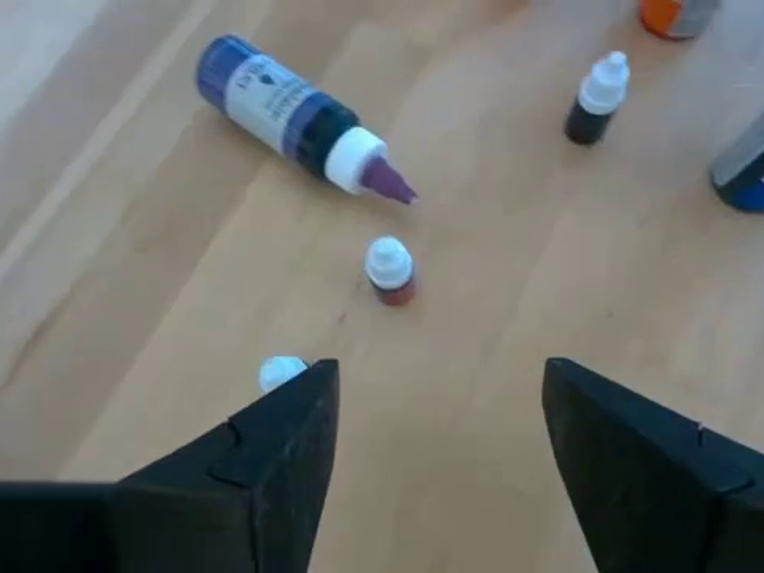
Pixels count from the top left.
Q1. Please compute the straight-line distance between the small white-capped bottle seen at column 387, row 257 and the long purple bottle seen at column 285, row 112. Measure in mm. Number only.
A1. 86

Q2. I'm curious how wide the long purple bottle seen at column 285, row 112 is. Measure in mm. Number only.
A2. 32

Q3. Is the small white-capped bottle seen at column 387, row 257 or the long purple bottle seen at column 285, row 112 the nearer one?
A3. small white-capped bottle

